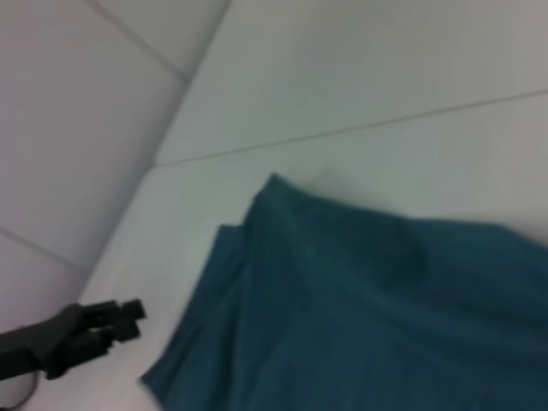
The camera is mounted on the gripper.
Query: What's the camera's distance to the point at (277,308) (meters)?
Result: Roughly 0.444 m.
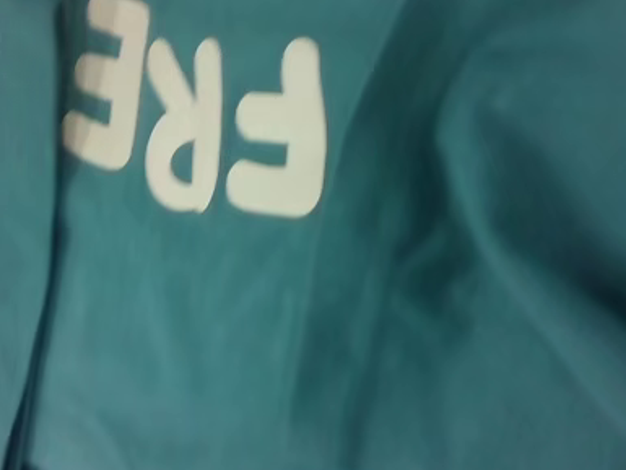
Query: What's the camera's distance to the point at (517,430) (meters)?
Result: Roughly 0.212 m.
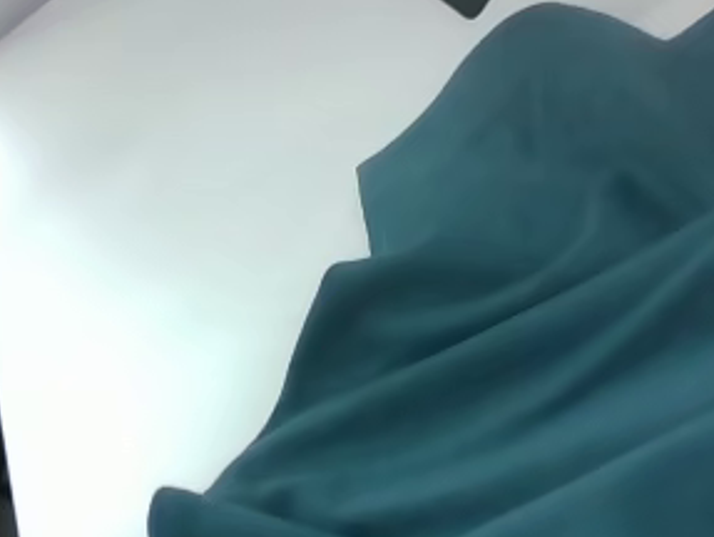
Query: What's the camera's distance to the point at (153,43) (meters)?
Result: Roughly 0.660 m.
